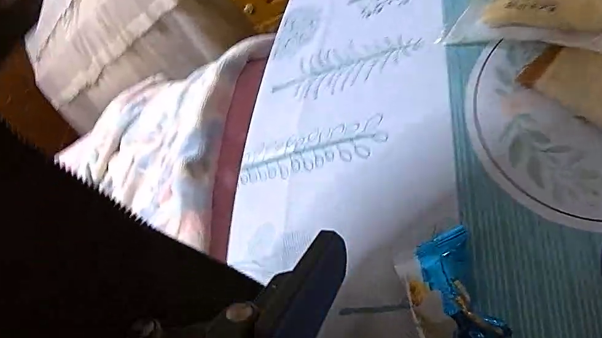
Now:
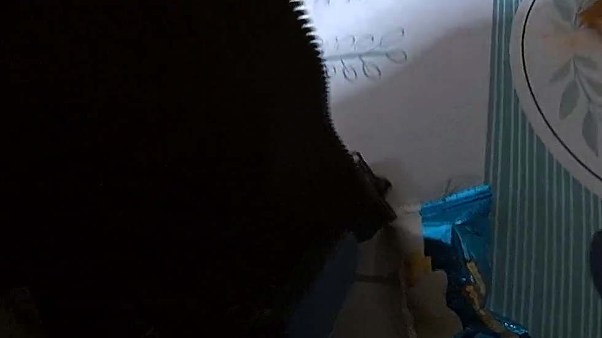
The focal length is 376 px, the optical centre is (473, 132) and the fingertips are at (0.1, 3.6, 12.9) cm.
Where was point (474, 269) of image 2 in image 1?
[460, 284]
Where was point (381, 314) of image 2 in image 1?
[398, 330]
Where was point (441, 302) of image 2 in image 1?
[440, 311]
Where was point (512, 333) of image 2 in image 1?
[495, 326]
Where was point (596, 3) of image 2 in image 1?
[529, 66]
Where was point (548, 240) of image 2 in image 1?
[514, 256]
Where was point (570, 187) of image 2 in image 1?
[525, 216]
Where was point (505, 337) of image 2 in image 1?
[490, 330]
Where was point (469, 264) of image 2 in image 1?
[456, 282]
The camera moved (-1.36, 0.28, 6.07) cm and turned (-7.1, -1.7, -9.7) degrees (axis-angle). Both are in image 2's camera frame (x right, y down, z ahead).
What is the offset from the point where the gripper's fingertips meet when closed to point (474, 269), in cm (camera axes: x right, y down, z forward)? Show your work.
Same point in image 1: (460, 284)
Lens distortion: too large to triangulate
Estimated depth ≈ 14.0 cm
Right of the camera ≈ 0.0 cm
Down from the camera ≈ 5.3 cm
From the fingertips = (right, down, depth) - fingertips = (0.0, 5.3, 14.0) - (0.1, 3.6, 12.9) = (-0.1, 1.7, 1.1) cm
If I closed now, would that point be between the fingertips? no
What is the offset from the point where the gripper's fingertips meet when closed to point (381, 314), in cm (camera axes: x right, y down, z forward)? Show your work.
Same point in image 1: (398, 330)
Lens distortion: too large to triangulate
Estimated depth ≈ 15.8 cm
Right of the camera ≈ -4.3 cm
Down from the camera ≈ 8.5 cm
From the fingertips = (right, down, depth) - fingertips = (-4.3, 8.5, 15.8) - (0.1, 3.6, 12.9) = (-4.4, 4.9, 2.9) cm
If I closed now, would that point be between the fingertips? no
